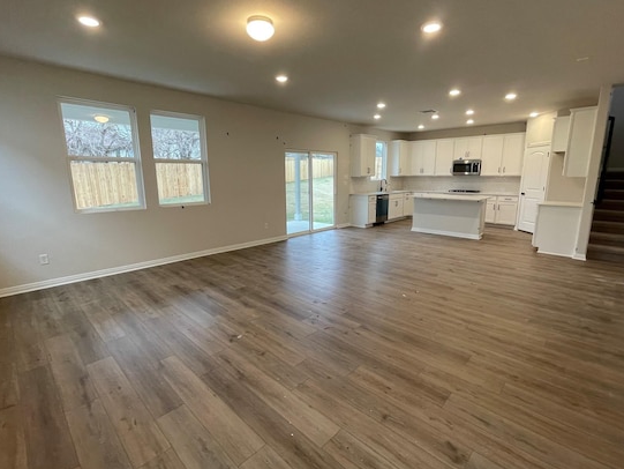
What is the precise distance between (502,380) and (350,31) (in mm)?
3118

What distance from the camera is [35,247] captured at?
12.6 ft

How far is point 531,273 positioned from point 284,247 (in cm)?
414

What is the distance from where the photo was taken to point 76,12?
2.44m

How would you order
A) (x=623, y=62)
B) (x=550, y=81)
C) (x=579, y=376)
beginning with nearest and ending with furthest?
(x=579, y=376), (x=623, y=62), (x=550, y=81)

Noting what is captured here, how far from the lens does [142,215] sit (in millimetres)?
4689

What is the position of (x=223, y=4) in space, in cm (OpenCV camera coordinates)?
(-68, -177, 229)

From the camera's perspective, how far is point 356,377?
2.16m

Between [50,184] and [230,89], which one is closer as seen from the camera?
[50,184]

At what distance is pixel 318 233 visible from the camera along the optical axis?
7.31 m

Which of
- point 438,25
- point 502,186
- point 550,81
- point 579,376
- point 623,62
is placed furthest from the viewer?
point 502,186

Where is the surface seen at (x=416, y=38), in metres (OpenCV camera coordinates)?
(1.01, -1.87, 2.79)

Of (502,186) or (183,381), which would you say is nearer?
(183,381)

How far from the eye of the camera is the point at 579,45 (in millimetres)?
2912

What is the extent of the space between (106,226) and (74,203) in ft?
1.57

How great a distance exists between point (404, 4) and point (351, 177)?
6034 millimetres

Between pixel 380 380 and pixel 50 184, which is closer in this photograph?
pixel 380 380

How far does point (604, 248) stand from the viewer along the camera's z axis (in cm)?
499

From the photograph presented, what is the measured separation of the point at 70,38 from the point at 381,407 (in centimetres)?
420

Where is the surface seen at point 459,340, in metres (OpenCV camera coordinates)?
(1.30, 0.92, 2.58)

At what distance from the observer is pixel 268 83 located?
14.1ft

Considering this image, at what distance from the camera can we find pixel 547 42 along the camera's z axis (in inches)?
111

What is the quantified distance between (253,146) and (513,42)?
4395 millimetres
